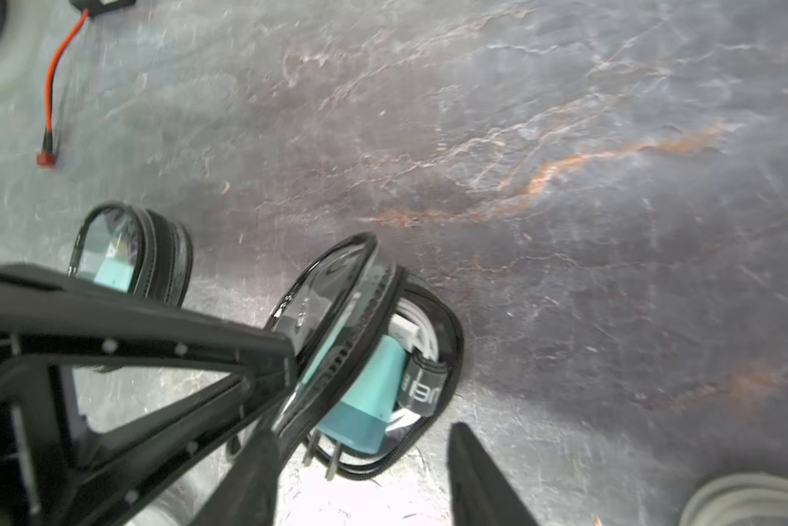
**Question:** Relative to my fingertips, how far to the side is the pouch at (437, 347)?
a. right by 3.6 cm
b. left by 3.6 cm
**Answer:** a. right by 3.6 cm

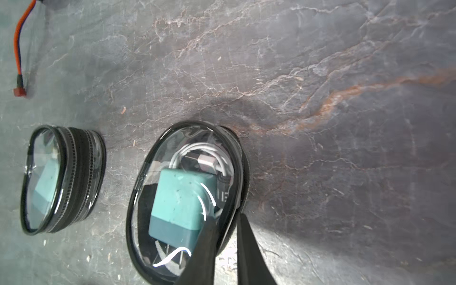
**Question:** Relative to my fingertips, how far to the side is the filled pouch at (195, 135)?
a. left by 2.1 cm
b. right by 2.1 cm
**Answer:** a. left by 2.1 cm

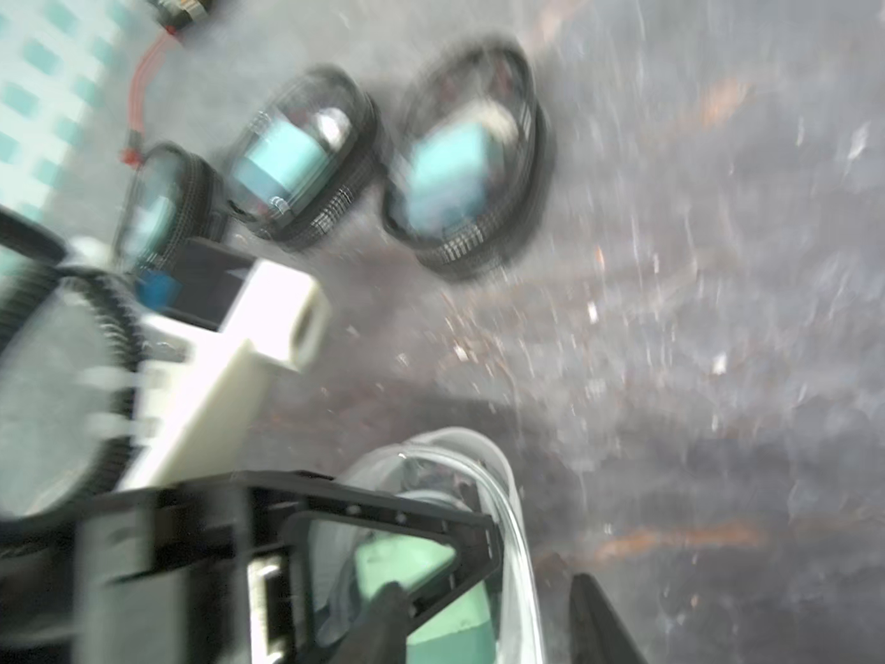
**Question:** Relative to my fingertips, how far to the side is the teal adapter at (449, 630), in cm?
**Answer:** left by 1.1 cm

